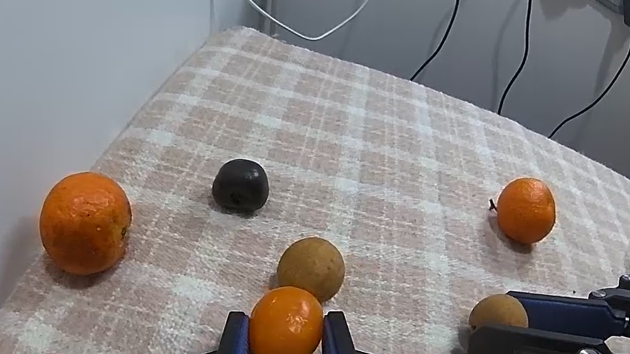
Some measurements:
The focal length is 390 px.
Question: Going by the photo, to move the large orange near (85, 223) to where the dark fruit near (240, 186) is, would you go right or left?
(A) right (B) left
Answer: A

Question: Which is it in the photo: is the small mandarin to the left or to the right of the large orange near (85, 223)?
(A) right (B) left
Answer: A

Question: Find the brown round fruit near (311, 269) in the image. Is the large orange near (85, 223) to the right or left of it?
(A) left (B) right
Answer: A

